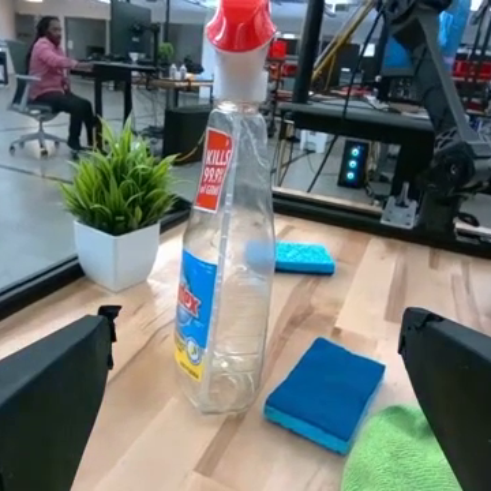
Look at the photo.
**Operator question: how far should I jog the arm left/right and up/down to center on the dark blue sponge seen at (326, 393), in mm? Digits only. Positive means right and up.**
68, -156

**Give me the fingertip distance to the small potted plant seen at (120, 205). (in mm) Digits only.**
341

**Report the distance the dark blue sponge seen at (326, 393) lies ahead of the fingertips along the gripper's heading. (in mm) Digits only.**
174

